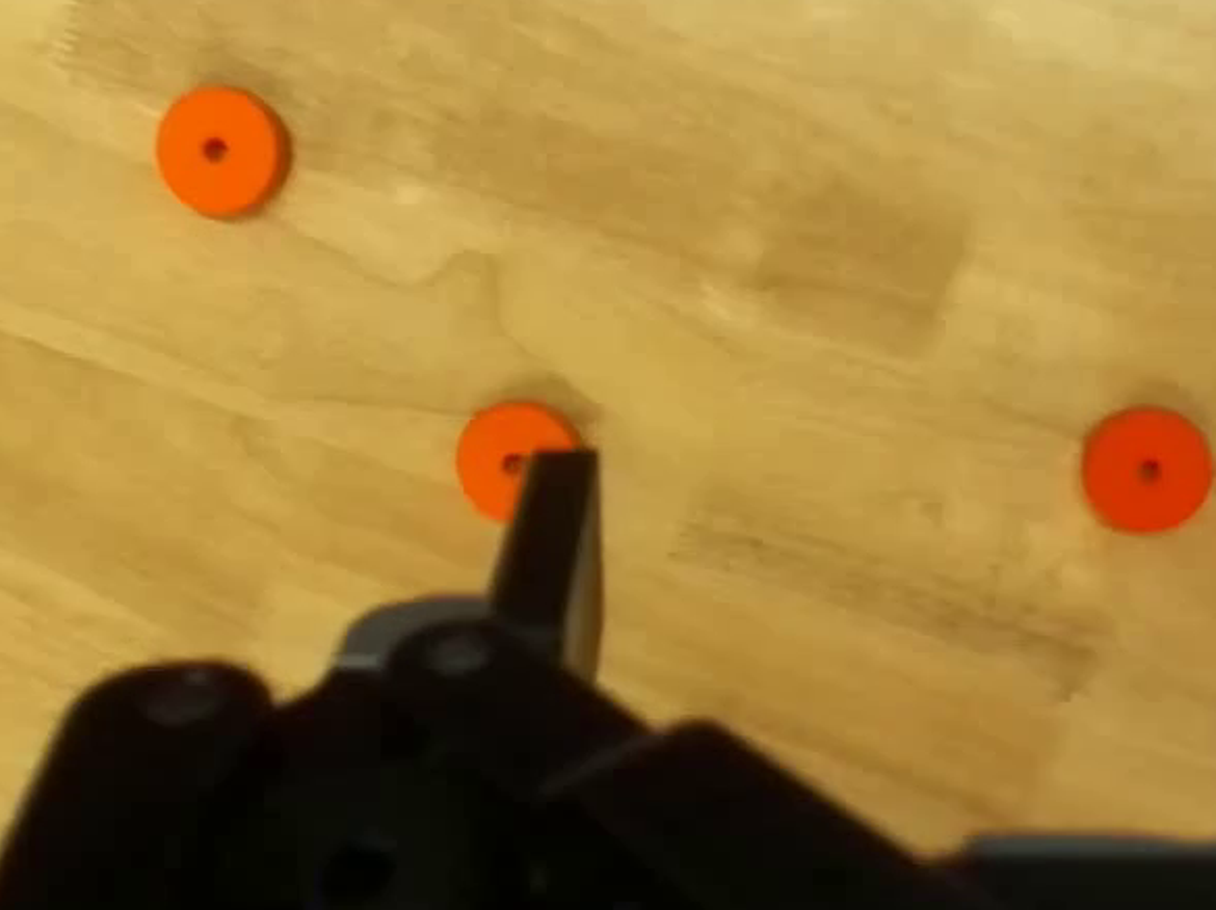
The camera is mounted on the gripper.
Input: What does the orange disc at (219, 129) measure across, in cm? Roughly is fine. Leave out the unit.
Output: 4
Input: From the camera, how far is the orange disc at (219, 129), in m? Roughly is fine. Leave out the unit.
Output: 0.44
